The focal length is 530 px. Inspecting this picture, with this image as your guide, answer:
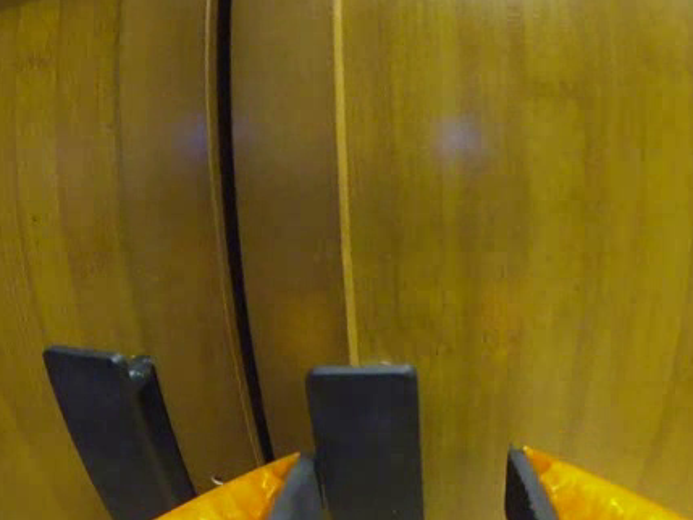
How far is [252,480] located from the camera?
0.135 meters

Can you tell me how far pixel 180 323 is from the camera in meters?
0.167

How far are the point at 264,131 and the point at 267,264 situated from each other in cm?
4.5

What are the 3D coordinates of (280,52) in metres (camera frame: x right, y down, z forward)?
(-0.021, -0.068, 0.139)

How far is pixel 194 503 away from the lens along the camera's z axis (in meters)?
0.119

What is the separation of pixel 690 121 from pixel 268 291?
146 mm

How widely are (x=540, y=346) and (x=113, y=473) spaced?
151mm

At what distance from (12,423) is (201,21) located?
0.211 meters

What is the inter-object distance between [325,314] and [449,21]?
10.6cm

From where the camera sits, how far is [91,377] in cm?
14.2

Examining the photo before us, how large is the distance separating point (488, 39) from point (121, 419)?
0.170 metres

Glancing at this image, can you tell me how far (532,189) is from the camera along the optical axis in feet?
0.472

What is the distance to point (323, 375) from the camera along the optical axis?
0.138 meters

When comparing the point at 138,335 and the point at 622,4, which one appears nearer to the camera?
the point at 622,4

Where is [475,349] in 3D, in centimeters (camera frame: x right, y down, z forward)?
(4.1, 3.3, 16.0)

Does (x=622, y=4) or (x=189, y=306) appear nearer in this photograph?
(x=622, y=4)

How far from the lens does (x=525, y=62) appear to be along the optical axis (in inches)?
5.26

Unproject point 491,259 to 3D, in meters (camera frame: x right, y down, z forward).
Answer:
(0.044, 0.000, 0.151)

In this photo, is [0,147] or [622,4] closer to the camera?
[622,4]

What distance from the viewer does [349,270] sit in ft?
0.514

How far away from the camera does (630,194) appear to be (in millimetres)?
140
